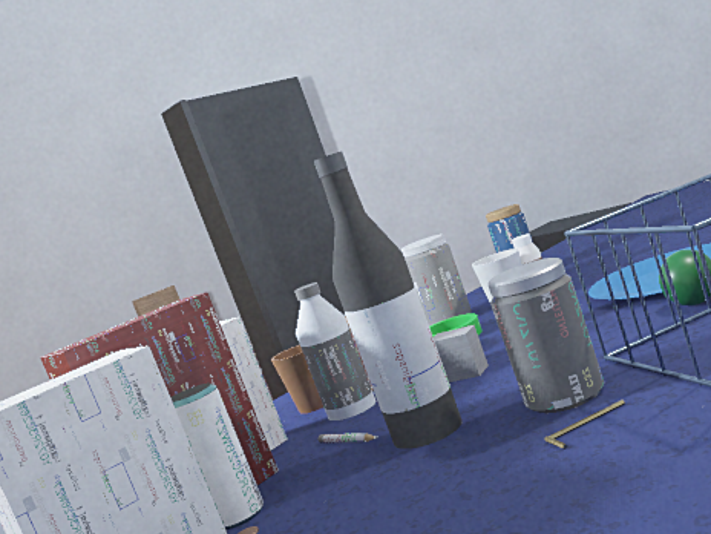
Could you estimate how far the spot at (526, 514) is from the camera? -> Approximately 56.0 centimetres.
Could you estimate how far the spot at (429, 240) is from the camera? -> Approximately 127.4 centimetres.
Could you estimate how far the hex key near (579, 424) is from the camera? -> Approximately 68.0 centimetres.
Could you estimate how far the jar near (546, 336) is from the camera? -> Approximately 71.7 centimetres.
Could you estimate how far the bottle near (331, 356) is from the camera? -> Approximately 96.4 centimetres.
